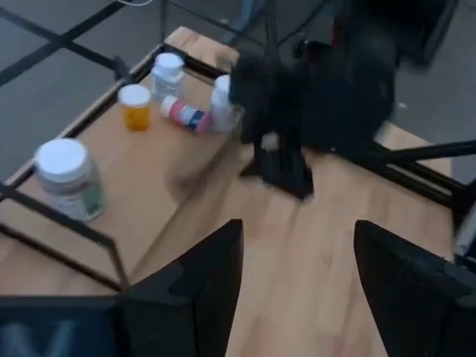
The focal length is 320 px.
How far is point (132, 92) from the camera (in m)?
0.497
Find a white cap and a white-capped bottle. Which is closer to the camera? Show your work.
White cap: at (60, 158), depth ≈ 35.5 cm
White-capped bottle: at (167, 70), depth ≈ 54.3 cm
Compare the depths: 35.5 < 54.3
Closer to the camera: white cap
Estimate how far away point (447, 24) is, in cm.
24.6
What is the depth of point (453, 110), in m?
2.491
